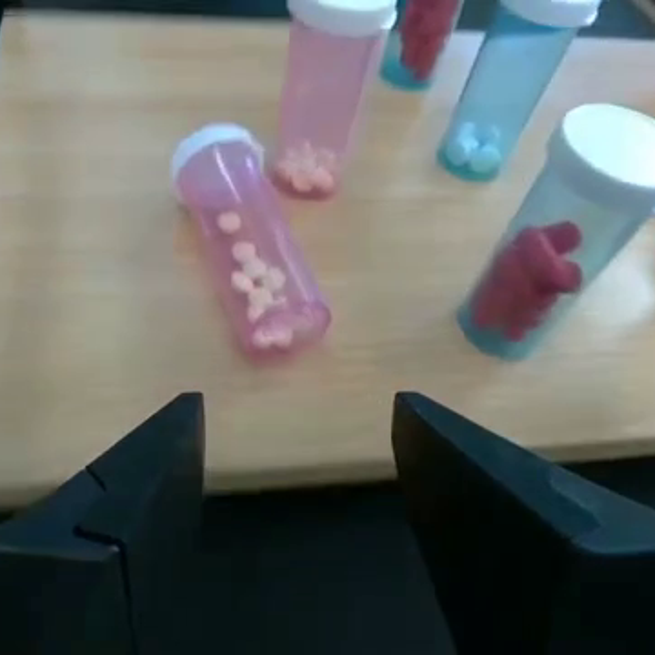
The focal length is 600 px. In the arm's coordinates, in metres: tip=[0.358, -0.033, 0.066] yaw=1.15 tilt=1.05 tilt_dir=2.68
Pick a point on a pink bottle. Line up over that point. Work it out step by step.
Pink bottle: pixel (251, 272)
Going straight down, the gripper lands at: (278, 539)
Error right in the image ~ -0.010 m
Error up in the image ~ 0.064 m
Image right, in the arm's axes = (cos(yaw), sin(yaw)) = (cos(1.15), sin(1.15)) = (0.408, 0.913)
Image up, in the arm's axes = (-sin(yaw), cos(yaw)) = (-0.913, 0.408)
Move = error right * image right + error up * image up = -0.010 * (0.408, 0.913) + 0.064 * (-0.913, 0.408) = (-0.063, 0.017) m
Target = tip + move = (0.358, -0.033) + (-0.063, 0.017) = (0.295, -0.016) m
Distance to move = sqrt((-0.063)**2 + 0.017**2) = 0.065 m
Lined up before moving (within 0.02 m)? 0.065 >= 0.02, so no
